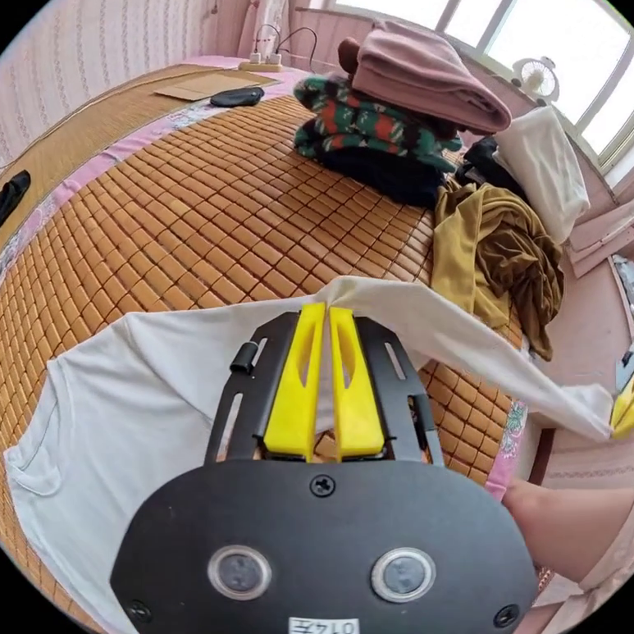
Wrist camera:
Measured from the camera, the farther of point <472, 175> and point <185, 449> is point <472, 175>.
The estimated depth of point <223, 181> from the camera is 35.4 cm.
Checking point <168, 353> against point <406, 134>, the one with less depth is point <168, 353>.
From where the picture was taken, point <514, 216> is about 34.8 cm away.
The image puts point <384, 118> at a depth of 30.2 cm.
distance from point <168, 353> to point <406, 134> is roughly 49.3 cm
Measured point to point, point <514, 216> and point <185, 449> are 67.8 cm apart.
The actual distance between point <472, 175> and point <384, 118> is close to 33.5 cm.
